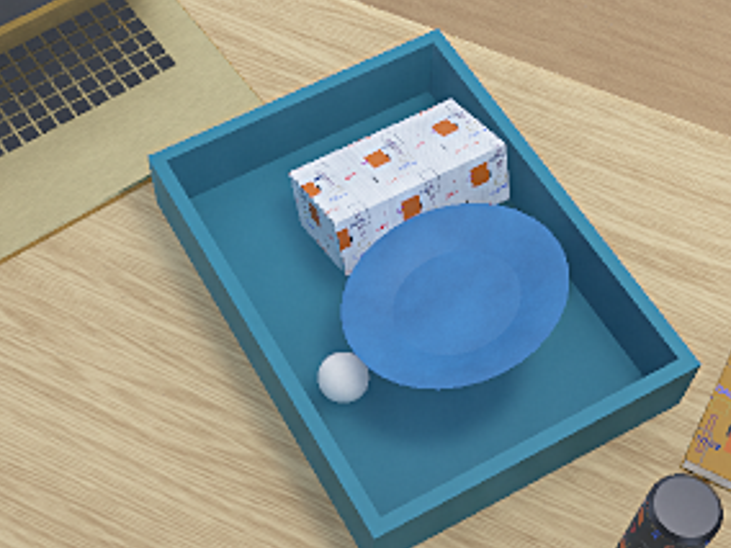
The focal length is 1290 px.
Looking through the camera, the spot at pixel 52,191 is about 1.188 m away.
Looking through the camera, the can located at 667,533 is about 0.912 m away.
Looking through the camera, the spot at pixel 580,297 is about 1.156 m away.
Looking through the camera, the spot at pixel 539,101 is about 1.269 m away.
